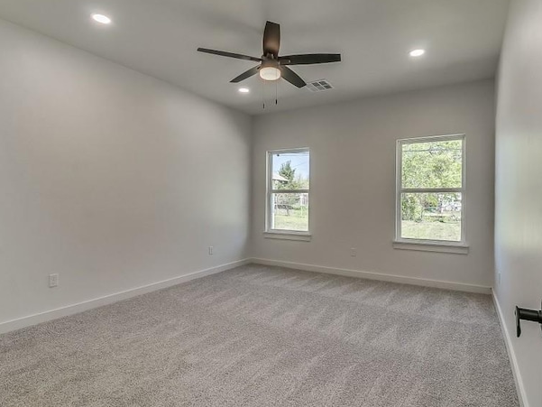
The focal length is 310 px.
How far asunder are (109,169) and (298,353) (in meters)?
2.89

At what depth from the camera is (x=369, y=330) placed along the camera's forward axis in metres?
2.90

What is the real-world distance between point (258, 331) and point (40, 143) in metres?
2.79

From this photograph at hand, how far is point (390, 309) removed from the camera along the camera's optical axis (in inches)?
137

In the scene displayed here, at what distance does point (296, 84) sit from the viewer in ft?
10.6

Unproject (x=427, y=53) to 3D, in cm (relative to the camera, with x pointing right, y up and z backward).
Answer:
(173, 165, -344)

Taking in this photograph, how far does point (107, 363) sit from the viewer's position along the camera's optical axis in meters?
2.27

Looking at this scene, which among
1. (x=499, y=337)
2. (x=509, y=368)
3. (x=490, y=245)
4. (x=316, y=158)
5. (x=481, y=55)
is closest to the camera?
(x=509, y=368)

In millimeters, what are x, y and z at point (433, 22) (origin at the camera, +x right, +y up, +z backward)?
(1475, 1646, -2843)

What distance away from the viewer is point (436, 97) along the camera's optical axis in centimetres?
440

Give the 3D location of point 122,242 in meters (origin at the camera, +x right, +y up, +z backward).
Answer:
(-1.81, -0.47, -3.76)

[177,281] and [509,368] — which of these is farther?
[177,281]

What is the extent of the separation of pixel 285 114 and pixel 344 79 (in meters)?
1.67

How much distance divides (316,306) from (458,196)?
2587mm

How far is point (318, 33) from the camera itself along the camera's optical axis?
3062 millimetres

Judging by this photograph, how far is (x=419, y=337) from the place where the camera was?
2.75 metres

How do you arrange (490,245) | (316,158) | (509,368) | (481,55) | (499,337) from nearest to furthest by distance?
(509,368) < (499,337) < (481,55) < (490,245) < (316,158)

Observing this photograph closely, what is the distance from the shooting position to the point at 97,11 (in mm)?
2716

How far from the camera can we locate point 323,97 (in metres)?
4.89

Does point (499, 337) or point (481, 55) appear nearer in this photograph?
point (499, 337)

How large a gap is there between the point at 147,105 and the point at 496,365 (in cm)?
447

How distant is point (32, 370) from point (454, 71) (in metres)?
5.16
